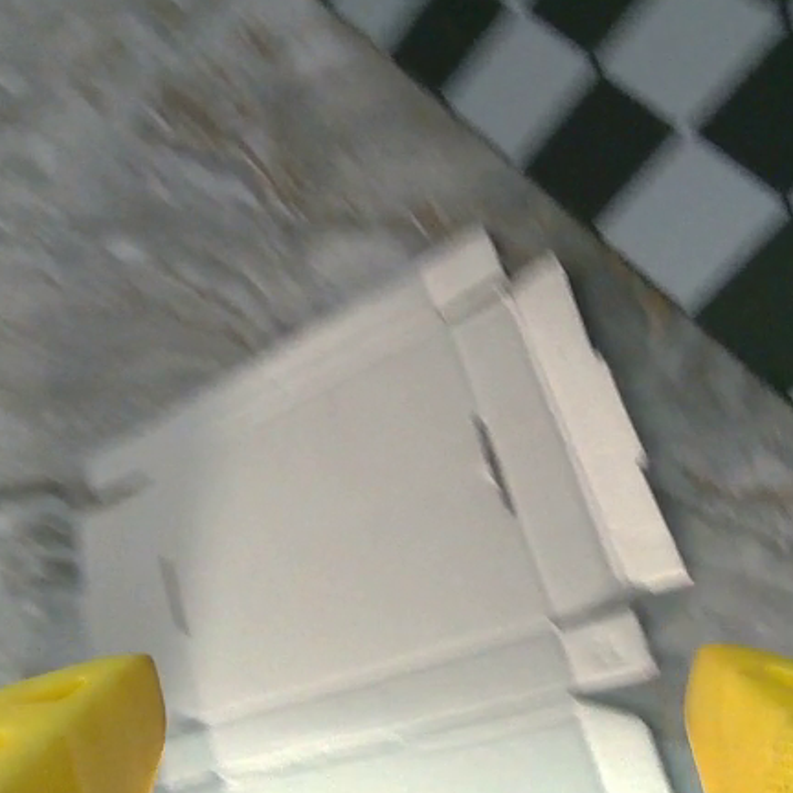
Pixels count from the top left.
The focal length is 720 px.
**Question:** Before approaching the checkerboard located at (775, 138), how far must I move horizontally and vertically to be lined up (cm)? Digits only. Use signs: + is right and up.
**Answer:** 10.4, 5.6

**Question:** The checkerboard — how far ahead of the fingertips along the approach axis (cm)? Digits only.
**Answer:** 15.3

